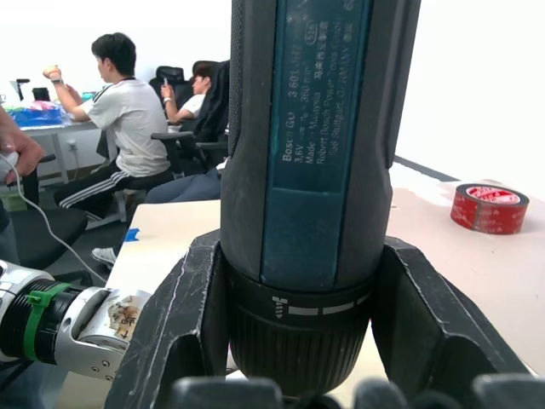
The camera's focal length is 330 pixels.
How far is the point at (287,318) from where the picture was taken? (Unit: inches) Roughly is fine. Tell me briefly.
The range from the camera to the point at (287,318) is 3 in.

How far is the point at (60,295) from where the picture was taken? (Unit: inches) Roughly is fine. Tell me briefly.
The range from the camera to the point at (60,295) is 10 in.

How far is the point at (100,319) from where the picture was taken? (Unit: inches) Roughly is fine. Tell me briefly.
The range from the camera to the point at (100,319) is 9 in.

